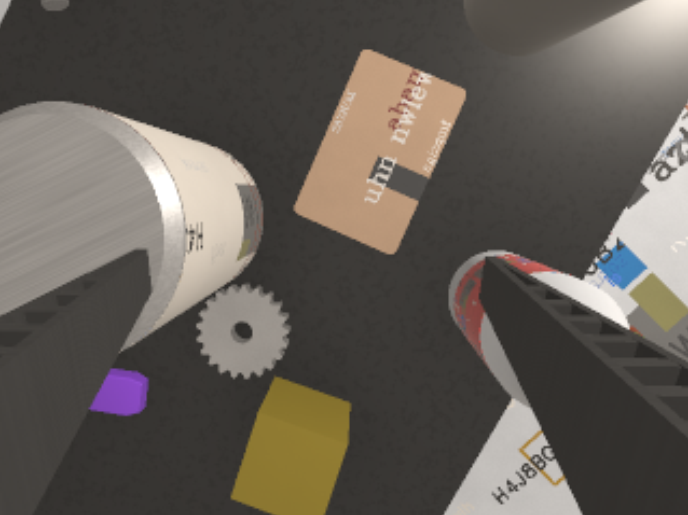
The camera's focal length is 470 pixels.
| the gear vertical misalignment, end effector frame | 83 mm down. |
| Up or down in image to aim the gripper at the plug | Down. |
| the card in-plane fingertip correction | 30 mm to the right / 7 mm up. |
